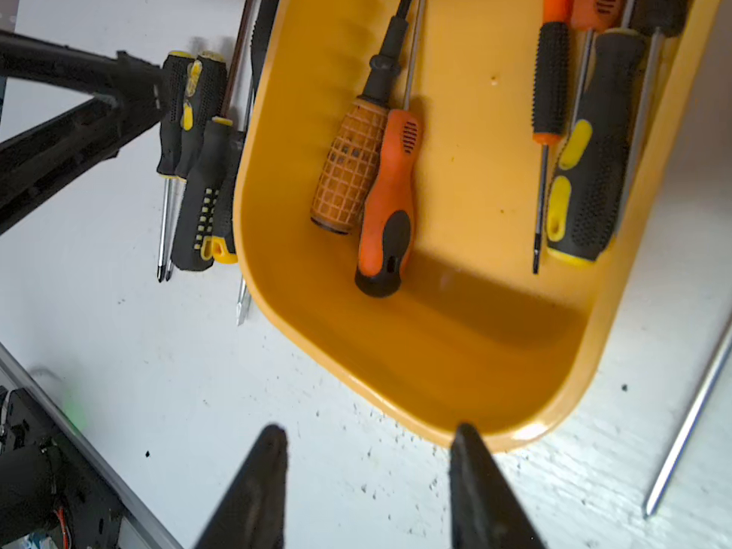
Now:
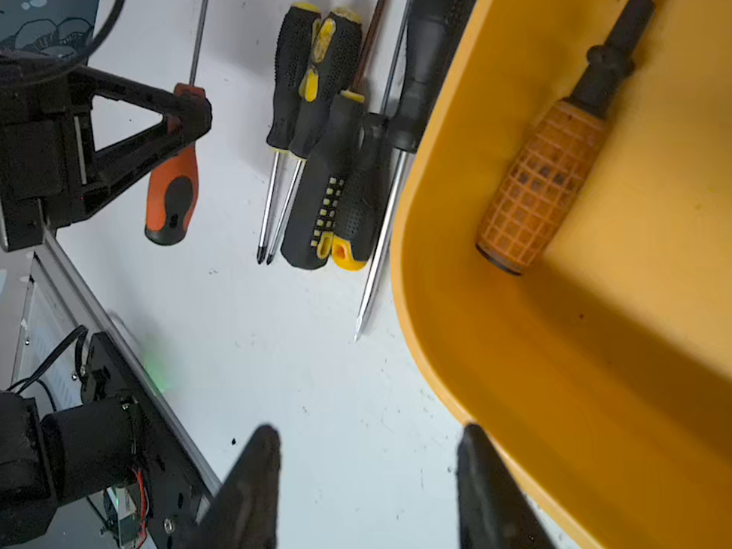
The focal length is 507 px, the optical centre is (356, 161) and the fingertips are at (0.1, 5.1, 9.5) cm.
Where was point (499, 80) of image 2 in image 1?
[308, 86]
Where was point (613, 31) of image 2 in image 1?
[384, 43]
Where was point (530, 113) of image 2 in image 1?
[338, 112]
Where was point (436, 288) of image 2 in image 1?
[279, 255]
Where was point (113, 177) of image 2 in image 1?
[22, 184]
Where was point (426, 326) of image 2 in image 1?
[272, 288]
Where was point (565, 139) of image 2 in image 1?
[357, 124]
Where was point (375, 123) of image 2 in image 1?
[238, 139]
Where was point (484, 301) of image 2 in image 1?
[320, 260]
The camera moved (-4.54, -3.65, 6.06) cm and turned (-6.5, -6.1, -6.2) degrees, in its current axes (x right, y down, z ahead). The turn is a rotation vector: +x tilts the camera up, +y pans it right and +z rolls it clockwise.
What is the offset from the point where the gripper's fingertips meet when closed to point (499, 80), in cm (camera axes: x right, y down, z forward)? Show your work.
In image 1: (308, 86)
Lens distortion: small
With the camera's turn undone = (308, 86) rotated by (6.5, 6.1, 6.2) degrees = (373, 24)
Parallax in x = 373 - 499 = -126 px
Pixels from centre = 373 - 356 = 17 px
Depth = (focal length · move right - pixels from centre · move ahead) / parallax = (507 · (-4.54) - 17 · 6.06) / (-126) = (-2301.78 - 103.02) / (-126) = -2404.8 / (-126) = 19.1 cm
Right of the camera ≈ 5.3 cm
Down from the camera ≈ -2.8 cm
Offset = (right, down, depth) - fingertips = (5.3, -2.8, 19.1) - (0.1, 5.1, 9.5) = (5.2, -7.9, 9.6) cm
Between the fingers? no
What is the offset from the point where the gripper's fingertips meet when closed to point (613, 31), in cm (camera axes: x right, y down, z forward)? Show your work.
In image 1: (384, 43)
Lens distortion: small
With the camera's turn undone = (384, 43) rotated by (6.5, 6.1, 6.2) degrees = (457, -15)
Parallax in x = 457 - 613 = -156 px
Pixels from centre = 457 - 356 = 101 px
Depth = (focal length · move right - pixels from centre · move ahead) / parallax = (507 · (-4.54) - 101 · 6.06) / (-156) = (-2301.78 - 612.06) / (-156) = -2913.84 / (-156) = 18.7 cm
Right of the camera ≈ 9.5 cm
Down from the camera ≈ -4.5 cm
Offset = (right, down, depth) - fingertips = (9.5, -4.5, 18.7) - (0.1, 5.1, 9.5) = (9.4, -9.6, 9.2) cm
Between the fingers? no
